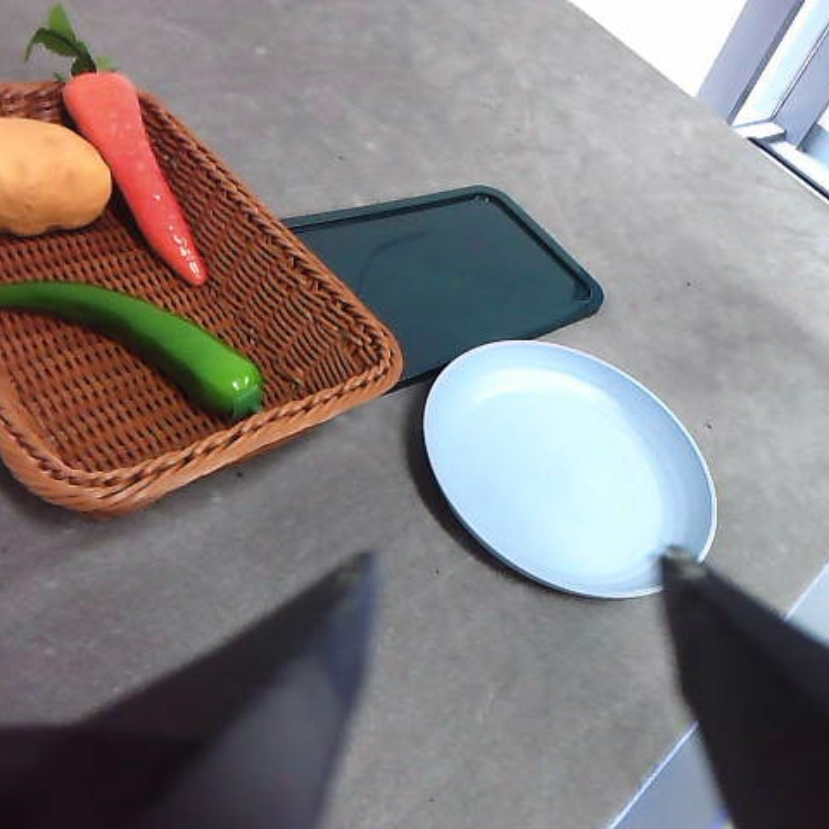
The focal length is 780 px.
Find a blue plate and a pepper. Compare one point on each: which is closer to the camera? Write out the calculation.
Blue plate: pixel (570, 468), depth ≈ 51.3 cm
Pepper: pixel (120, 327), depth ≈ 41.0 cm
Depths: 41.0 < 51.3
Closer: pepper
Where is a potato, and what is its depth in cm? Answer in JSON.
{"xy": [23, 171], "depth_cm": 42.2}
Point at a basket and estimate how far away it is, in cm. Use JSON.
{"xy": [327, 313], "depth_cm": 45.4}
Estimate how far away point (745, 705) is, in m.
0.10
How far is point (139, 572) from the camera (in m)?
0.36
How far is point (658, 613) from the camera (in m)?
0.46
